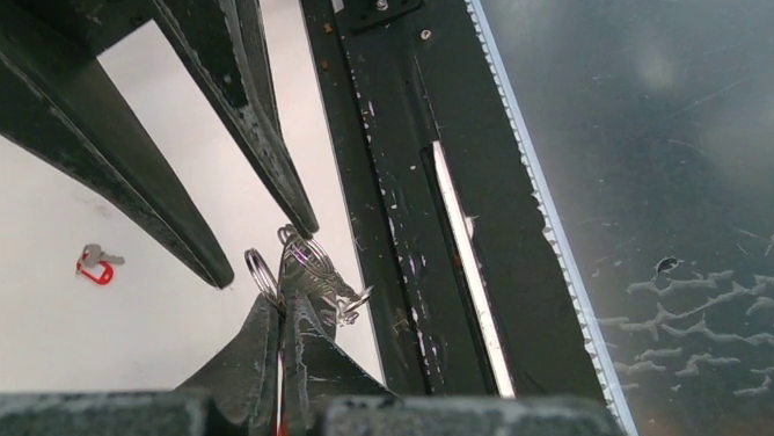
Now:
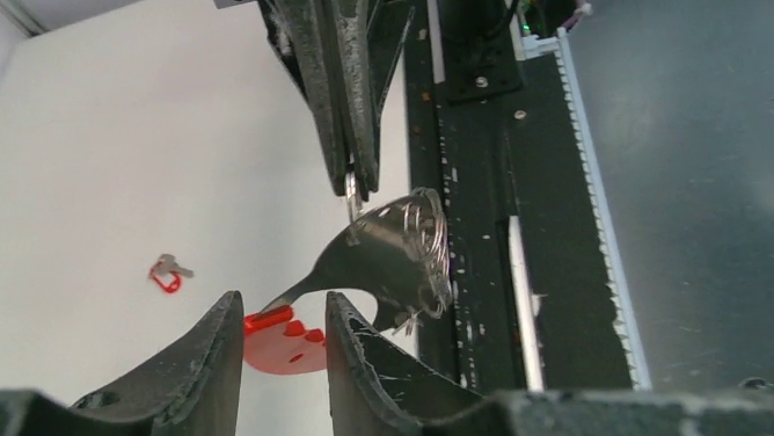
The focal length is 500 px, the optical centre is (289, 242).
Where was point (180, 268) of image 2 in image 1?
[108, 256]
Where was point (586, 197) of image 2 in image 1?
[502, 110]
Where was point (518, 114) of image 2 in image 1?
[424, 34]
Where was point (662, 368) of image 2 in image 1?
[590, 264]
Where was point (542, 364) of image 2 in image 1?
[484, 283]
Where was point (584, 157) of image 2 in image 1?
[494, 69]
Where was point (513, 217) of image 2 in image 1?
[436, 142]
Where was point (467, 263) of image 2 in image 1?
[399, 198]
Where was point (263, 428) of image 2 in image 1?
hidden
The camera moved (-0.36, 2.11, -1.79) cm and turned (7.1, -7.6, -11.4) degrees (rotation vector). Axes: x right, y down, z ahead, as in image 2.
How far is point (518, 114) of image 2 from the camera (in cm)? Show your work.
Match in image 1: (424, 34)
Lens distortion: small
Without the rotation = (424, 34) rotated by (-7.1, 7.6, 11.4) degrees = (524, 132)
Parallax in y = 132 − 114 = 18 px
Pixels from centre = 132 − 242 = -110 px
Depth = (focal length × move down − pixels from centre × move ahead) ÷ parallax = (500 × 2.11 − (-110) × (-1.79)) ÷ 18 = (1055 − 196.9) ÷ 18 = 858.1 ÷ 18 = 47.7 cm
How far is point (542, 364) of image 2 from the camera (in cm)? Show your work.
Match in image 1: (484, 283)
Lens distortion: small
Without the rotation = (484, 283) rotated by (-7.1, 7.6, 11.4) degrees = (551, 399)
Parallax in y = 399 − 364 = 35 px
Pixels from centre = 399 − 242 = 157 px
Depth = (focal length × move down − pixels from centre × move ahead) ÷ parallax = (500 × 2.11 − 157 × (-1.79)) ÷ 35 = (1055 − (-281.03)) ÷ 35 = 1336.03 ÷ 35 = 38.2 cm
